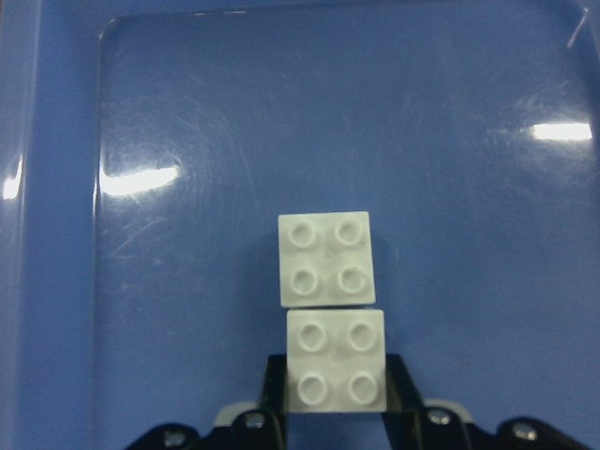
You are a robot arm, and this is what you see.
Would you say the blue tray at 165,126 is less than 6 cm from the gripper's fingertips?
no
